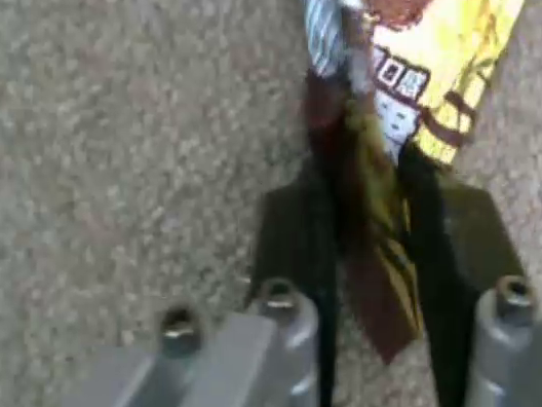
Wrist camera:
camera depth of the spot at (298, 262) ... 9.2 cm
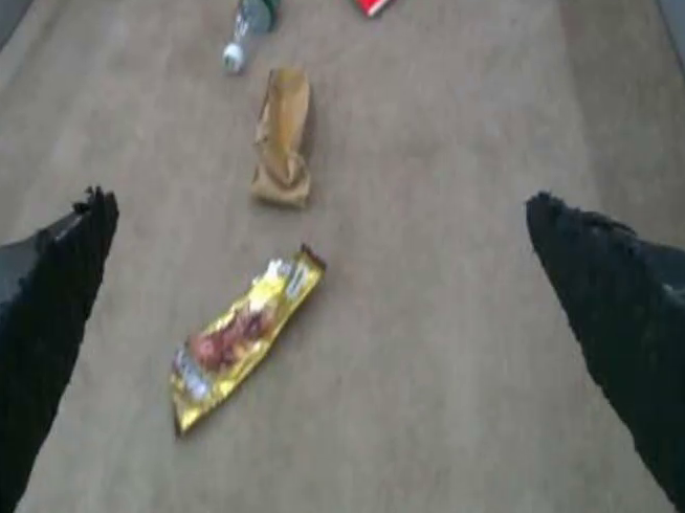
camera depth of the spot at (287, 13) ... 84.5 cm
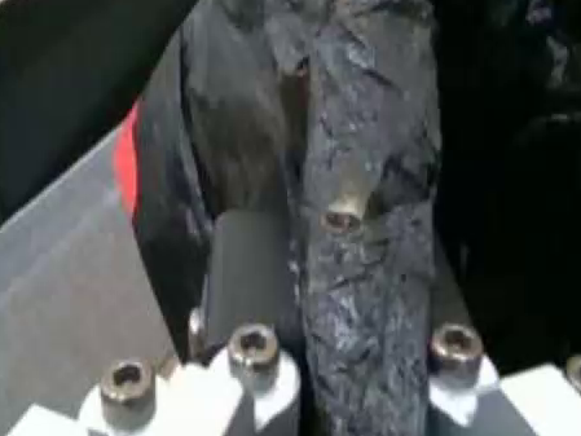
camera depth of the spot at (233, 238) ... 11.7 cm
